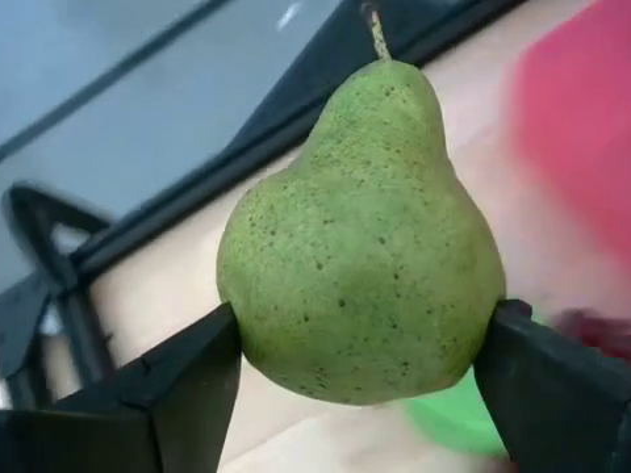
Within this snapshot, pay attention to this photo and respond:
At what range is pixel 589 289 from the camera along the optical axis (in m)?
0.239

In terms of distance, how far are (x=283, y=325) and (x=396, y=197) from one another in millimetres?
36

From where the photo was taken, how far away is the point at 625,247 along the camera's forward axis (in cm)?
23.6

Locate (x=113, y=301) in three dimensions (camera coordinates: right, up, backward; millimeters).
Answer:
(-149, -48, -312)

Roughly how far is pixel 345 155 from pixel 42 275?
284 mm

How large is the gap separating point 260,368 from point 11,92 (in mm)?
2024

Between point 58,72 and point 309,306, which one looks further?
point 58,72

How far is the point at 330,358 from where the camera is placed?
3.55 inches

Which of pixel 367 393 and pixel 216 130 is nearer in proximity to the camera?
pixel 367 393

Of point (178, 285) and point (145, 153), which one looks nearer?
point (178, 285)

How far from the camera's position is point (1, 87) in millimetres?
1656

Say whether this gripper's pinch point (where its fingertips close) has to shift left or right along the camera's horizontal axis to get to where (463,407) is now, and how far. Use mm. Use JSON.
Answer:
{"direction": "right", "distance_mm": 52}

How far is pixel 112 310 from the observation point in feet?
1.017

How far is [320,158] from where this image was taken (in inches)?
4.11

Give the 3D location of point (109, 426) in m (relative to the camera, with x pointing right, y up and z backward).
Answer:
(-0.024, -0.022, -0.050)

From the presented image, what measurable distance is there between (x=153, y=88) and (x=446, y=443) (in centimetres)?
154.4

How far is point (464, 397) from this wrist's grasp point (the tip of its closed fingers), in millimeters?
97

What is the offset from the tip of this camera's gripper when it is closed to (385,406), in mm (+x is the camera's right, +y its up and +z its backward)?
(32, -80, -141)

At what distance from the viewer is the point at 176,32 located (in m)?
1.505

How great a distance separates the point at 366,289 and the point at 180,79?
1.543 meters

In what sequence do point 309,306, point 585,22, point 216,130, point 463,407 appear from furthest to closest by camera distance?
point 216,130, point 585,22, point 463,407, point 309,306

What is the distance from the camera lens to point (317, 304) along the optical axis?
0.286 ft

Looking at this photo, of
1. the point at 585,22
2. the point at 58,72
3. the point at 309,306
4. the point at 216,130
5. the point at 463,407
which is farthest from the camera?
the point at 58,72

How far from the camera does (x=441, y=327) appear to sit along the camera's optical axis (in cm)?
8.7

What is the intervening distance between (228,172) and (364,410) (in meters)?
0.179

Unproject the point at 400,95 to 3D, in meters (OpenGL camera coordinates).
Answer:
(0.022, 0.037, -0.111)

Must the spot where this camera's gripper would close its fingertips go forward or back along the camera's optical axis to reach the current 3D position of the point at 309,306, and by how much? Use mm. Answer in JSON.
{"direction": "back", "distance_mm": 22}
